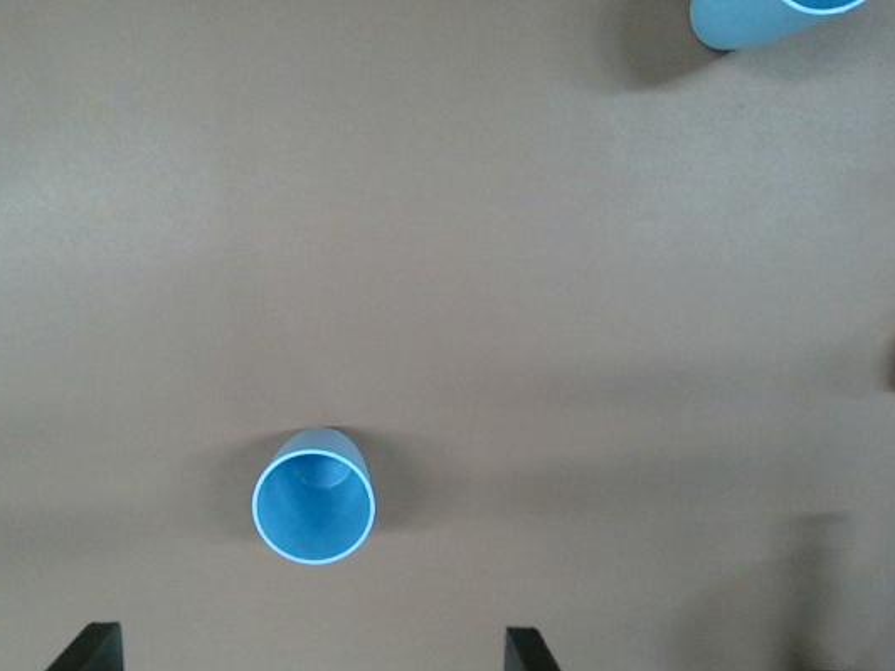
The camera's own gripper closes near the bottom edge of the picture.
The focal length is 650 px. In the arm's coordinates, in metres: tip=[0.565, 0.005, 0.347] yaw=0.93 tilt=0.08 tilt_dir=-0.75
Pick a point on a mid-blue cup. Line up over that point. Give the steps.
Mid-blue cup: pixel (315, 503)
Going straight down, the gripper lands at: (347, 396)
Offset right in the picture ≈ -0.026 m
Offset up in the picture ≈ -0.079 m
Picture right, in the arm's axes = (cos(yaw), sin(yaw)) = (cos(0.93), sin(0.93)) = (0.598, 0.802)
Picture up, in the arm's axes = (-sin(yaw), cos(yaw)) = (-0.802, 0.598)
Move = offset right · picture right + offset up · picture up = -0.026 · (0.598, 0.802) + (-0.079) · (-0.802, 0.598) = (0.048, -0.068) m
New position = tip + move = (0.565, 0.005) + (0.048, -0.068) = (0.613, -0.063) m
Length of the move = √(0.048² + (-0.068)²) = 0.083 m
Lined up already (within 0.02 m)? 0.083 ≥ 0.02, so no
